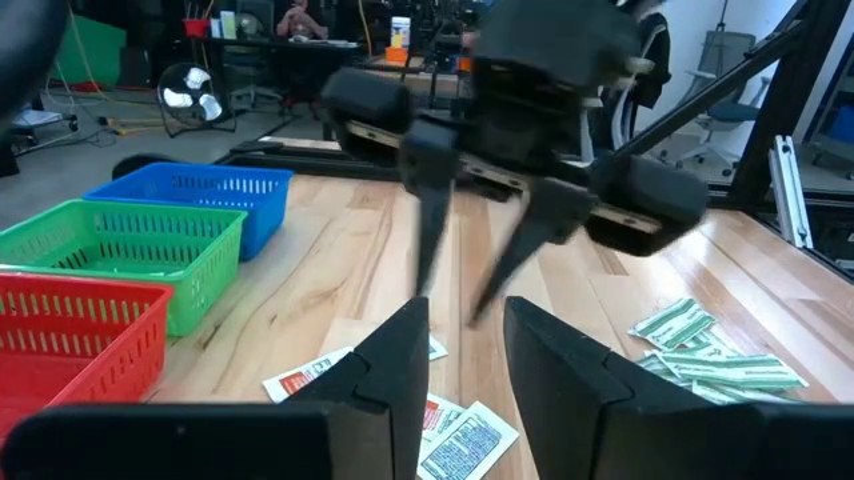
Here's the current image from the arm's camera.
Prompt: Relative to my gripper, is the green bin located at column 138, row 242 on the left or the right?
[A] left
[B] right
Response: [A]

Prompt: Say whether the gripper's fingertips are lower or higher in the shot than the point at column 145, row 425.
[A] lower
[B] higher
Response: [B]

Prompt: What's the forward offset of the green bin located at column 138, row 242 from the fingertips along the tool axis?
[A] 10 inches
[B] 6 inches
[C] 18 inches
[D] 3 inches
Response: [A]

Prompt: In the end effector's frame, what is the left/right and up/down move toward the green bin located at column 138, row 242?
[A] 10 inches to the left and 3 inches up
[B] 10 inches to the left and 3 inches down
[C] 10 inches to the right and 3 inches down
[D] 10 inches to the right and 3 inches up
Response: [B]

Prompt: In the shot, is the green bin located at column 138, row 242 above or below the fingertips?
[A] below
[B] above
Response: [B]

